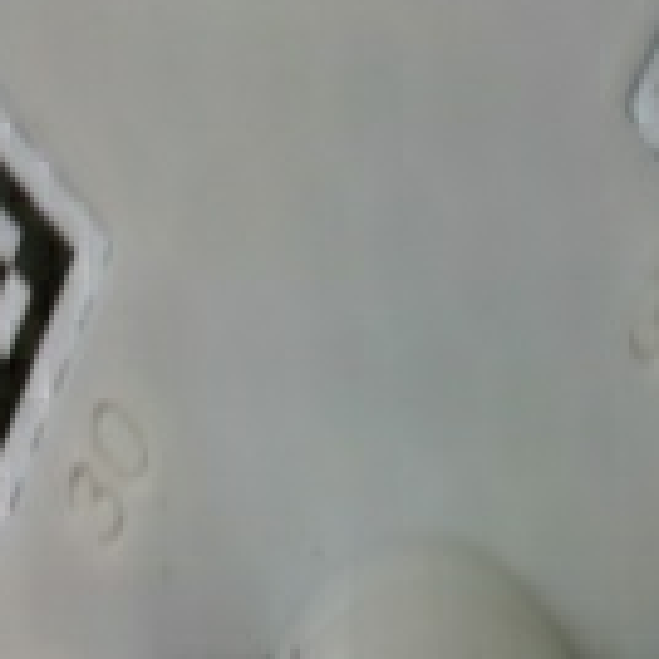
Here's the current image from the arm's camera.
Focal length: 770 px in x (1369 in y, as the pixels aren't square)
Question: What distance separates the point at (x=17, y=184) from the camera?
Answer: Maybe 8.0 cm.

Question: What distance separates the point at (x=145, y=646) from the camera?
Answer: Maybe 8.8 cm.

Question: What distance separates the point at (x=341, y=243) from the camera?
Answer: Maybe 8.0 cm.

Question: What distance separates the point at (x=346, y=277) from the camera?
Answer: Maybe 8.0 cm.

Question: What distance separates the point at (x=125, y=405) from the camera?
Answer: Maybe 8.4 cm.

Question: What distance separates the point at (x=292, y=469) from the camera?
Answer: Maybe 8.4 cm.

